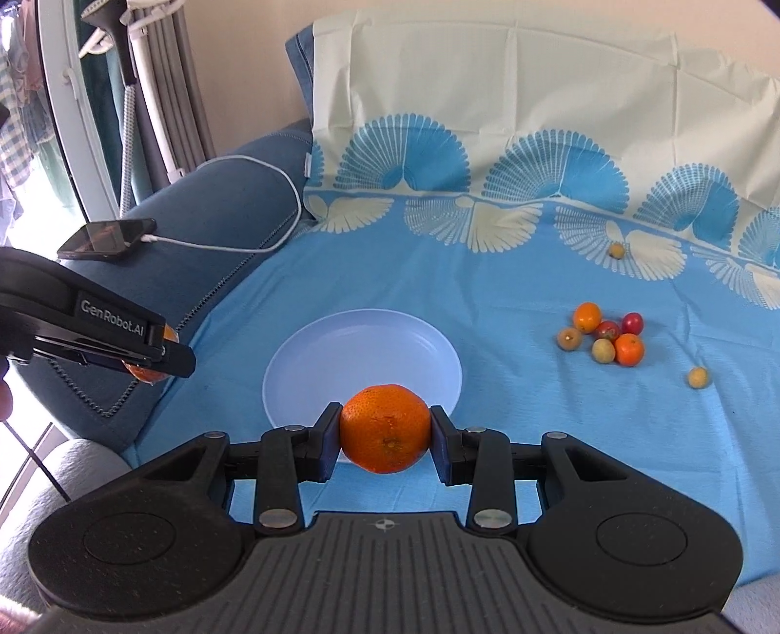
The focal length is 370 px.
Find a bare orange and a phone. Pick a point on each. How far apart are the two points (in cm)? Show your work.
Bare orange: pixel (385, 428), depth ≈ 11.7 cm
Phone: pixel (110, 239), depth ≈ 33.7 cm
Gap across the image ≈ 35.9 cm
Depth gap = 33.7 - 11.7 = 22.0 cm
Distance = √(gap across the image² + depth gap²) = √(35.9² + 22.0²) = 42.1 cm
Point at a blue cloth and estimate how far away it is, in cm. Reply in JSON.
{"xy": [439, 273], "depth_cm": 49.2}
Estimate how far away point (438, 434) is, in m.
0.109
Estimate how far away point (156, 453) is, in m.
0.312
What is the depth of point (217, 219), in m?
0.457
